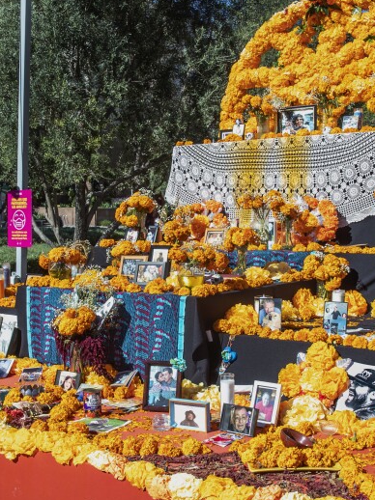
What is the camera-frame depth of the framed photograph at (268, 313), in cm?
521.5
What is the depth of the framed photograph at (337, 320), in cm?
508.2
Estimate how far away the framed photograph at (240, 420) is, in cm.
396.2
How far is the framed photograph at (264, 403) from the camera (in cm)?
412.5
